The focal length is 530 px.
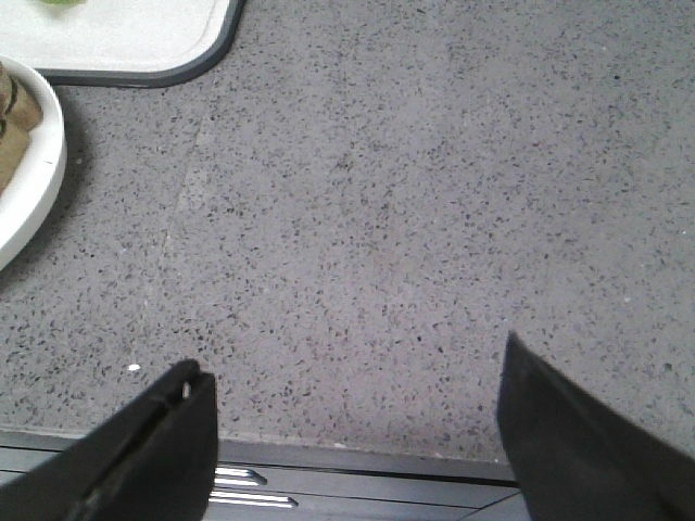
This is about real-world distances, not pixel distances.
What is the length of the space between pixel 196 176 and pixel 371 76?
0.121 metres

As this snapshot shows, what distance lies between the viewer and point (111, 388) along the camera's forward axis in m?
0.234

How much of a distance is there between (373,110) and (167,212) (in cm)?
12.8

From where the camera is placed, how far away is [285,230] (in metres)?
0.270

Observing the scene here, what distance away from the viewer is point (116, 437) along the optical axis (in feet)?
0.270

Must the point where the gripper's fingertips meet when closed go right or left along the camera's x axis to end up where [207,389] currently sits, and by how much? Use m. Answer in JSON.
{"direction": "left", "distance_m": 0.031}

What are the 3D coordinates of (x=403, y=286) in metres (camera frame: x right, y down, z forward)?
(0.028, 0.018, 0.252)

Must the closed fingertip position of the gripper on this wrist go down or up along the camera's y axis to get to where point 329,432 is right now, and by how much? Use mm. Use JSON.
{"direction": "down", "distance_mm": 44}

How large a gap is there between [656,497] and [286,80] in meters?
0.301

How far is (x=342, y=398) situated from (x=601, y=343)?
115mm

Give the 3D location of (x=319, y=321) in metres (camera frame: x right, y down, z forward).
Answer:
(-0.011, 0.034, 0.245)

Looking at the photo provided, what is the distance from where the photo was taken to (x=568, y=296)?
24.5cm

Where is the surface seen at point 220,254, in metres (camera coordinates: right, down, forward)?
(-0.061, 0.003, 0.265)

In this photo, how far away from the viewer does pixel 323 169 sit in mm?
289

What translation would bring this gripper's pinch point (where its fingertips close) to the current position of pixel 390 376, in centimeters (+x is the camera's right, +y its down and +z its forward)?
(1.7, 2.3, 11.4)

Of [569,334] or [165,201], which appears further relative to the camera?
[165,201]

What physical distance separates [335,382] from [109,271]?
12.5cm

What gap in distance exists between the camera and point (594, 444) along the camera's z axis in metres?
0.076

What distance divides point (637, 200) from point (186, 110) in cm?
25.0

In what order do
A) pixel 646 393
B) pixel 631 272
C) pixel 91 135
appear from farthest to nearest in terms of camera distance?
pixel 91 135 > pixel 631 272 > pixel 646 393

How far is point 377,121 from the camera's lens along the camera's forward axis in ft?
0.999

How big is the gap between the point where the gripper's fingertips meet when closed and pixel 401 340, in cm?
12.5

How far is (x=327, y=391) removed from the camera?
9.01 inches

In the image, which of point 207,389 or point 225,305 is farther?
point 225,305

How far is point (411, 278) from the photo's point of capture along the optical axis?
25.4 cm

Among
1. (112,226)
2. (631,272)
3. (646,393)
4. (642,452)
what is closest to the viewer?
(642,452)

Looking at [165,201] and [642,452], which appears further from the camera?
[165,201]
